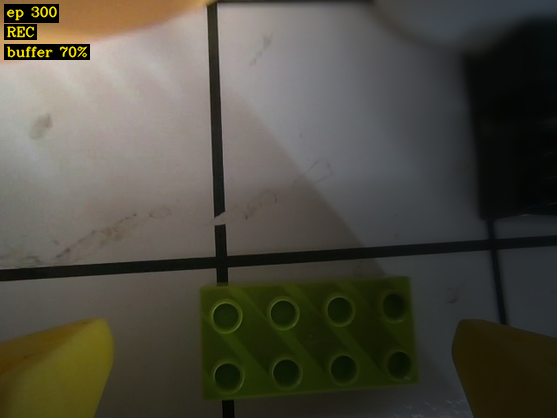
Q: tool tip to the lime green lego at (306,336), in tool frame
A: 0.7 cm right, 0.4 cm down, 0.4 cm forward
